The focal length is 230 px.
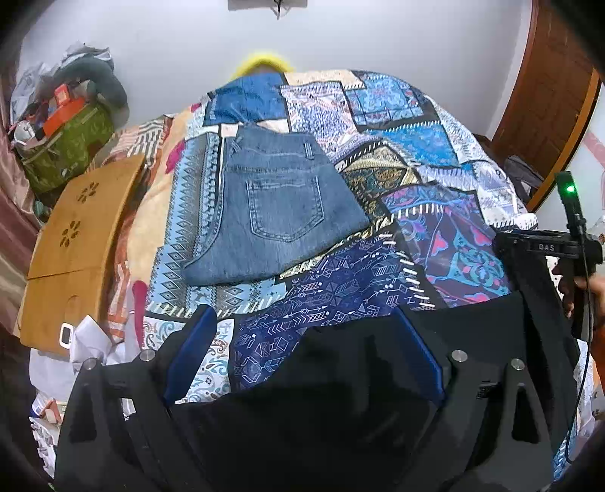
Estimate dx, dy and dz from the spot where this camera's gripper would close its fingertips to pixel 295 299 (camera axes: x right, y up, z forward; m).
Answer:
(-0.008, -0.021, 0.102)

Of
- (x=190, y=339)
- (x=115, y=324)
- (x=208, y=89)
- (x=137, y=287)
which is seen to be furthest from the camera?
(x=208, y=89)

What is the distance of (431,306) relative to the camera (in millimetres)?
177

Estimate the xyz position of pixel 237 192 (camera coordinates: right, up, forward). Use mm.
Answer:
(-108, 84, 362)

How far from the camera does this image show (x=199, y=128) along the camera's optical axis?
0.448 m

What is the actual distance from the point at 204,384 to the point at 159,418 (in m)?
0.187

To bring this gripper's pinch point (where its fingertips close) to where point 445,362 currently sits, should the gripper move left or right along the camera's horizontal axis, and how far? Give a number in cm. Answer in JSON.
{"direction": "right", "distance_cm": 5.1}

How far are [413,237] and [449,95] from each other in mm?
1872

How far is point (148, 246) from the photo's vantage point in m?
0.285

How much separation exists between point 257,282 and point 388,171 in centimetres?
24.3

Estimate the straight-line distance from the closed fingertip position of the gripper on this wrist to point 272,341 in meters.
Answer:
0.101

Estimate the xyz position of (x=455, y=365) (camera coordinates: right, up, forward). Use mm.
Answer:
(54, -43, 62)

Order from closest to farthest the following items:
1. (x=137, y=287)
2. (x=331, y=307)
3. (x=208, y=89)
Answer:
(x=331, y=307), (x=137, y=287), (x=208, y=89)

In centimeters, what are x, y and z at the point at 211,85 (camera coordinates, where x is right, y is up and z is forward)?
(-53.3, 92.0, 104.4)

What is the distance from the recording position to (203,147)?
1.336ft

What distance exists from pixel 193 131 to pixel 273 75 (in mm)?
305

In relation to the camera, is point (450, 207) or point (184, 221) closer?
point (450, 207)

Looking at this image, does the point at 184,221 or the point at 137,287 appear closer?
the point at 137,287

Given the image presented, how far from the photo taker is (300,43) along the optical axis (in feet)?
3.095

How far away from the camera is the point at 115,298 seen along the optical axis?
11.90 inches

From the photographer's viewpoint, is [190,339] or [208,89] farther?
[208,89]

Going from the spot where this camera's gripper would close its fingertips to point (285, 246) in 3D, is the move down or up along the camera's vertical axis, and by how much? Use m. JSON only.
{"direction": "up", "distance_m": 0.032}

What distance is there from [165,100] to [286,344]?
1.494 metres

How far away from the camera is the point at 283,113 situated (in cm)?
48.2

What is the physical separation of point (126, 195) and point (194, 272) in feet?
1.000

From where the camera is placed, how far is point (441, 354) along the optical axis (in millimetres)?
69

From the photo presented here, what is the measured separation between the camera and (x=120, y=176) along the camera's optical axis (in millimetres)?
426
